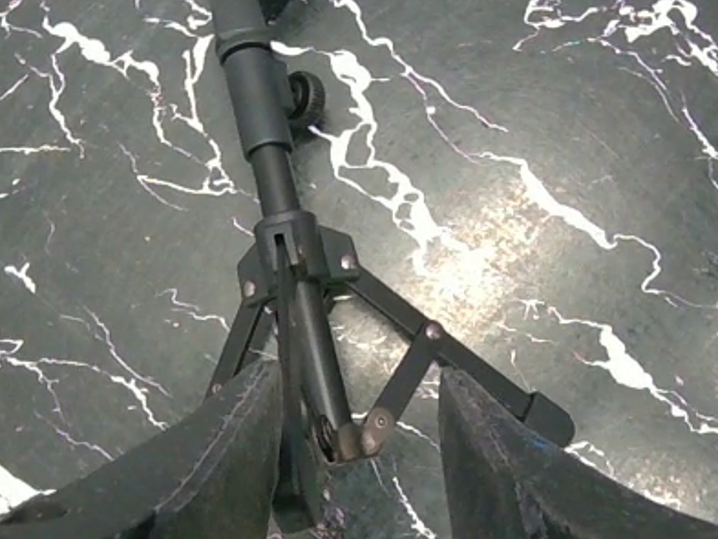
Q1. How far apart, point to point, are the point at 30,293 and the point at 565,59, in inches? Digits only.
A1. 9.5

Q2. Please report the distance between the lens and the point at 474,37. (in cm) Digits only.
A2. 30.4

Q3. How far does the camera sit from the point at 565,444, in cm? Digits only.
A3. 26.8

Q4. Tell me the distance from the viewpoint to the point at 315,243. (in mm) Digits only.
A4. 249

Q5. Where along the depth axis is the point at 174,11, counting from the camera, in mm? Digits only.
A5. 314

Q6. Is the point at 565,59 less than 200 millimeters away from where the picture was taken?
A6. no

